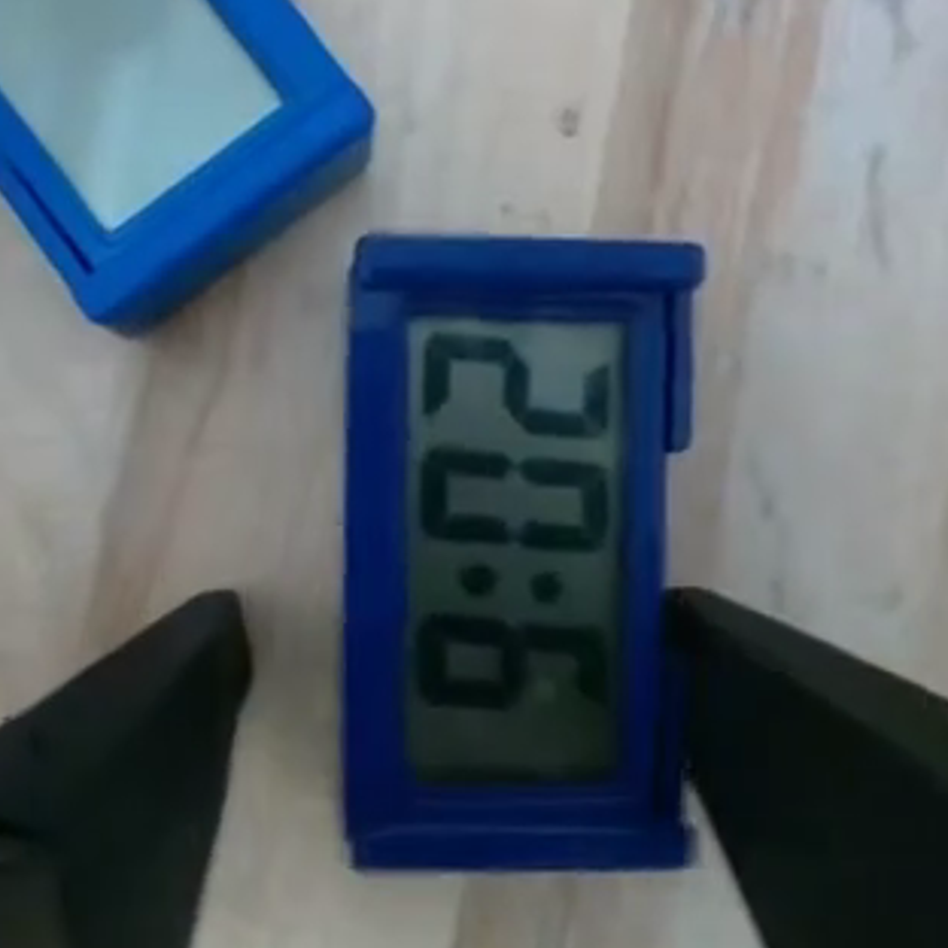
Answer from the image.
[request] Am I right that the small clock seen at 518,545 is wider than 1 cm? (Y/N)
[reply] Y
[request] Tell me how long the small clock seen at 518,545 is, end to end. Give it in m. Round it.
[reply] 0.06
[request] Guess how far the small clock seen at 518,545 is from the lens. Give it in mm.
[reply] 88
